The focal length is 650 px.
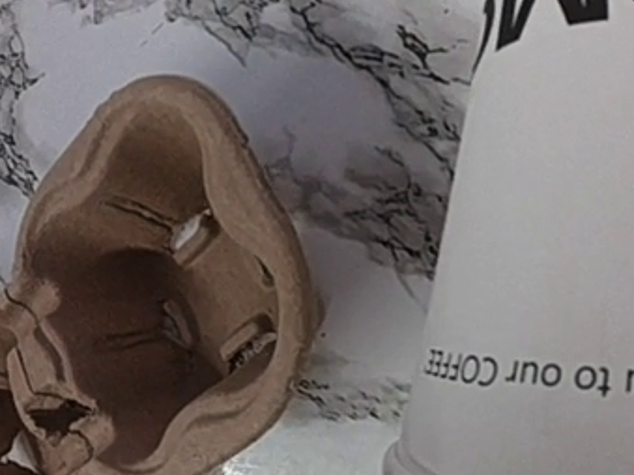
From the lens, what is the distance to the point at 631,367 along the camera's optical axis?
77 millimetres

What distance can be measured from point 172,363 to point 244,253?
0.146 ft

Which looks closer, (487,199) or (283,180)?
(487,199)

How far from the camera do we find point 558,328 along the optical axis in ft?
0.274

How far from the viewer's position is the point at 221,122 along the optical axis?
6.19 inches

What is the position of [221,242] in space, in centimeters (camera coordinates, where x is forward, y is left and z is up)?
(20.8, 3.1, -0.2)

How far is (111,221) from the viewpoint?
201 mm

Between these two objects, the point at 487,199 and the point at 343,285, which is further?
the point at 343,285

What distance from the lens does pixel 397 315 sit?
179 millimetres

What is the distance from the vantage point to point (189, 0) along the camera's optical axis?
0.751 feet

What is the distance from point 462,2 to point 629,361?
13.0 cm

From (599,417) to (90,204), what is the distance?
161 millimetres

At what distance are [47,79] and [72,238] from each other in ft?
0.349

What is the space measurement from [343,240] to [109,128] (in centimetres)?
7.6

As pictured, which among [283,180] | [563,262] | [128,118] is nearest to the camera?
[563,262]

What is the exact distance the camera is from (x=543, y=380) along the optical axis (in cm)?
8.3

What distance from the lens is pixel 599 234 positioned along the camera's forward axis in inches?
3.28

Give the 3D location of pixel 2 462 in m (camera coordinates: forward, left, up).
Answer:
(0.247, 0.137, -0.097)

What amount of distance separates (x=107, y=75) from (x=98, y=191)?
81 mm

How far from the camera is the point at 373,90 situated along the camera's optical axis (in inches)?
7.37

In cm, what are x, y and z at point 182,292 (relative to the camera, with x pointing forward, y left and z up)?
(21.6, 4.6, -1.9)

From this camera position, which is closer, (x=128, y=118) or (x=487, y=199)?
(x=487, y=199)

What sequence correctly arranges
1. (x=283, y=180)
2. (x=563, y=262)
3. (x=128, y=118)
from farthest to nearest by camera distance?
1. (x=283, y=180)
2. (x=128, y=118)
3. (x=563, y=262)
